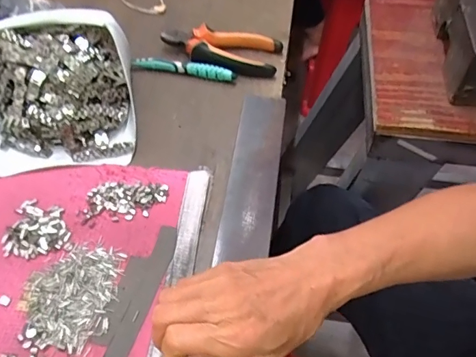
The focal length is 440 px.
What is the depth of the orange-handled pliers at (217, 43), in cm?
55.7
